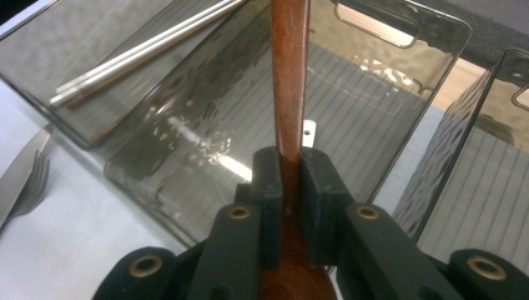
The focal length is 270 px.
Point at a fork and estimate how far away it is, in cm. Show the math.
Location: (34, 190)
Edges: (23, 189), (43, 197)
Span in the image = √((43 − 23)² + (197 − 189)²) = 22 px
True span ≈ 1.9 cm
Distance from the camera = focal length × true span ÷ span in the image = 270 × 1.9 ÷ 22 = 23.3 cm
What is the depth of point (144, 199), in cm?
20.5
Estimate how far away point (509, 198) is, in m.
0.23
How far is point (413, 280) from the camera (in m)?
0.05
